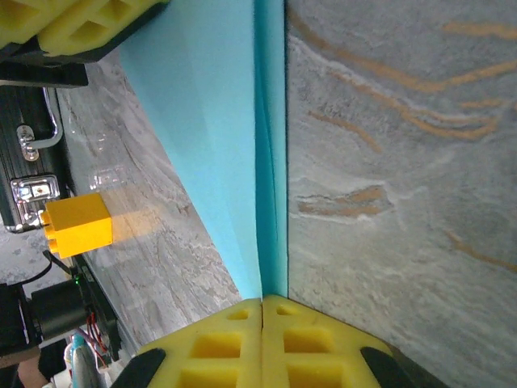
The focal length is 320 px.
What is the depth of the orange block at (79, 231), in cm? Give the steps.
Real size: about 4.3 cm
Edges: (71, 198), (84, 252)
Size in the image = sqrt((84 - 71)^2 + (252 - 198)^2) = 56 px
Distance from the camera = focal length * real size / size in the image = 320 * 4.3 / 56 = 24.6 cm
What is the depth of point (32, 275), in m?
0.654
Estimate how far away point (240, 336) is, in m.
0.070
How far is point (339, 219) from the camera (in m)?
0.068
